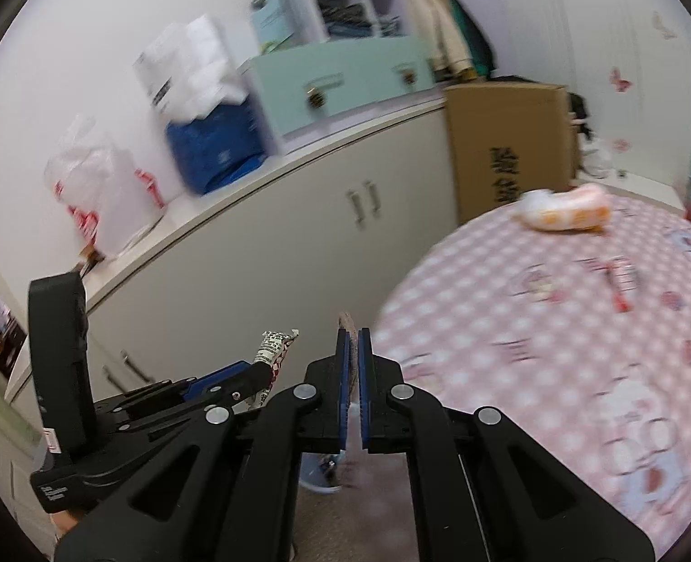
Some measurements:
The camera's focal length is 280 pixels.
- Estimate the distance from the camera to the bag at x=565, y=213.
Options: 46.4 cm | 93.3 cm | 23.1 cm
- 23.1 cm
- Give me the depth of the table at x=511, y=350.
Options: 10.7 cm | 18.0 cm
- 18.0 cm
- Please determine how far apart the bag at x=565, y=213 and the table at x=511, y=350 are.
Options: 166.3 cm | 79.0 cm | 17.8 cm | 37.6 cm
- 17.8 cm
- What depth would a depth sensor at the camera report for the surface at x=244, y=418?
Options: 7.3 cm | 2.1 cm | 1.1 cm | 3.9 cm
- 7.3 cm
- Need depth of the surface at x=260, y=250 from the camera.
Options: 113.5 cm | 61.4 cm | 209.7 cm | 33.2 cm
- 61.4 cm
- How far is the surface at x=279, y=125 from the surface at x=565, y=249?
Options: 68.0 cm | 99.0 cm
- 68.0 cm
- Compute the depth of the surface at x=300, y=27 in camera coordinates.
Options: 29.7 cm | 56.9 cm | 8.1 cm | 15.6 cm
- 56.9 cm
- Can you tell if the surface at x=132, y=357 is closer to the camera than the surface at x=279, y=125?
Options: Yes | No
- Yes
